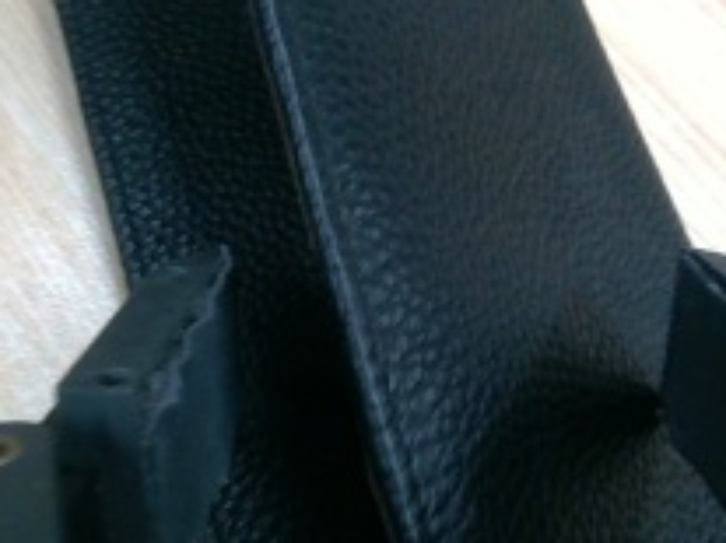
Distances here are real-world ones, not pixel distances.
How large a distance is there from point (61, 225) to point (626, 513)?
0.097 meters

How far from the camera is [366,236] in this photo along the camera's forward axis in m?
0.085

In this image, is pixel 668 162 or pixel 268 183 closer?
pixel 268 183

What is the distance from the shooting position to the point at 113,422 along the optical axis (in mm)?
63

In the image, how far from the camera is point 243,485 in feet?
0.307

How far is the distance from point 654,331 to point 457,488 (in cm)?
3.8

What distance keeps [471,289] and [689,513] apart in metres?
0.037

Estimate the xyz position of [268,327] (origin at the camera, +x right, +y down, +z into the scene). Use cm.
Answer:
(-1.2, 0.7, 10.0)

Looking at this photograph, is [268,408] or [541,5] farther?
[541,5]

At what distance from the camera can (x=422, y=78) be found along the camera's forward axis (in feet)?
0.318

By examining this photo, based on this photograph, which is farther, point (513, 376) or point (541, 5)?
point (541, 5)

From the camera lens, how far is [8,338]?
0.122 m

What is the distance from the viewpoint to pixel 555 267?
95 mm

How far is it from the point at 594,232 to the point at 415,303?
0.031 meters

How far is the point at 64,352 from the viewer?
12.3 centimetres

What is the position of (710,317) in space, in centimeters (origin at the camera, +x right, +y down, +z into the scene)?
(3.9, 0.5, 8.3)

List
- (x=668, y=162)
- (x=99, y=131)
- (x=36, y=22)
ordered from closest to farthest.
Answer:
(x=99, y=131) → (x=36, y=22) → (x=668, y=162)

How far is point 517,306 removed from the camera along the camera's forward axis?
0.296 feet

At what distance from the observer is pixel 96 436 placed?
0.207ft

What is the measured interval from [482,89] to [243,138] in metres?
0.034

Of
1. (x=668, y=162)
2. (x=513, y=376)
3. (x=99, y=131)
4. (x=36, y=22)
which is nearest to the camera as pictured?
(x=513, y=376)

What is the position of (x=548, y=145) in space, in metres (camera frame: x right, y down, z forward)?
(0.026, -0.018, 0.104)
